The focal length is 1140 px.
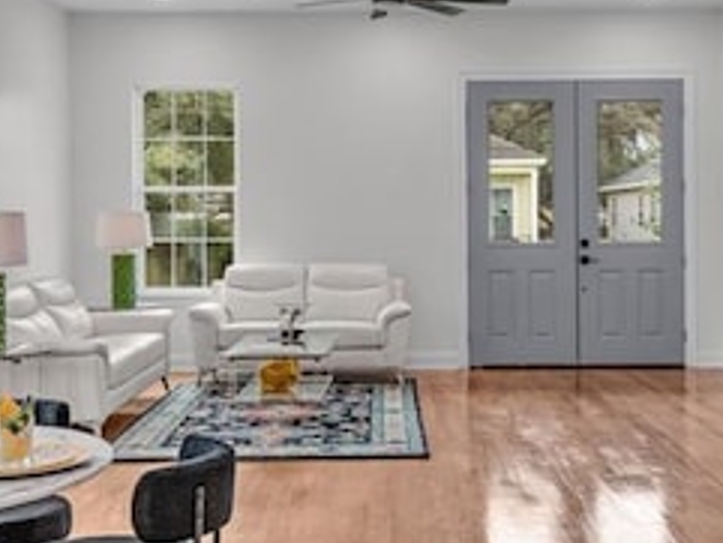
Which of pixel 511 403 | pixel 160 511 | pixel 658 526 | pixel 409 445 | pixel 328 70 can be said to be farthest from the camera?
pixel 328 70

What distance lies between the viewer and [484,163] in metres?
9.34

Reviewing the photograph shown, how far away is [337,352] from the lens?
27.9 ft

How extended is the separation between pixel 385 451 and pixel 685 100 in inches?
182

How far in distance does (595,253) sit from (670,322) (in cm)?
84

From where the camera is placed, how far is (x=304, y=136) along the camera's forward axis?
9.34m

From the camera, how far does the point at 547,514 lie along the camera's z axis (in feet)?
16.0

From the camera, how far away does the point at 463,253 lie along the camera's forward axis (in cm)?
934

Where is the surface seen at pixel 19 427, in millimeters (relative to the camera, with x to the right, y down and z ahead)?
(-755, 342, 2588)

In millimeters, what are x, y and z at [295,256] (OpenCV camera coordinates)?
(-535, -131, 9437)

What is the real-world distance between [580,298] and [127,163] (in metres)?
3.88

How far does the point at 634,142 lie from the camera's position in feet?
30.4

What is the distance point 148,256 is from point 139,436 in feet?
10.4

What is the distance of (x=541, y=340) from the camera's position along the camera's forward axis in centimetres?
940

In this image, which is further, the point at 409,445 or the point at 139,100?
the point at 139,100

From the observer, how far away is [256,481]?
5.56 metres

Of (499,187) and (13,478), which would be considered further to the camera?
(499,187)

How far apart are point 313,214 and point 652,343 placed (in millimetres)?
2985

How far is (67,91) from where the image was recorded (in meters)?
9.29

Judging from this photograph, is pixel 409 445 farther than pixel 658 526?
Yes

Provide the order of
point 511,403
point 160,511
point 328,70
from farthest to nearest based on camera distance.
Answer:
point 328,70, point 511,403, point 160,511

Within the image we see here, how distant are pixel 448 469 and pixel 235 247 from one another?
4.16m

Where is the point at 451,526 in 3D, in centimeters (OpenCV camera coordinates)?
(37, 104, 474)
